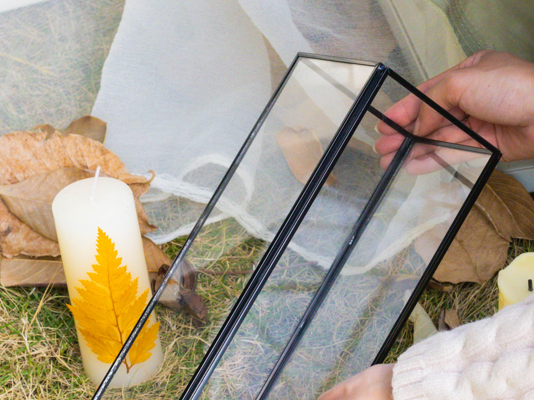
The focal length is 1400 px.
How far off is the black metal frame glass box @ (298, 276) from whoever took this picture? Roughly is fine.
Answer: 98cm
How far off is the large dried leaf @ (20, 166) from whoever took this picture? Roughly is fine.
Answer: 112cm
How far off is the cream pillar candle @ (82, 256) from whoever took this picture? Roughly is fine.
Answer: 99cm
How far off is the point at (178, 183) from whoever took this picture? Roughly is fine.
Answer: 116cm
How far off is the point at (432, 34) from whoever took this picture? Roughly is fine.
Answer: 114cm
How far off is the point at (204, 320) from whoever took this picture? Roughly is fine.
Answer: 96cm
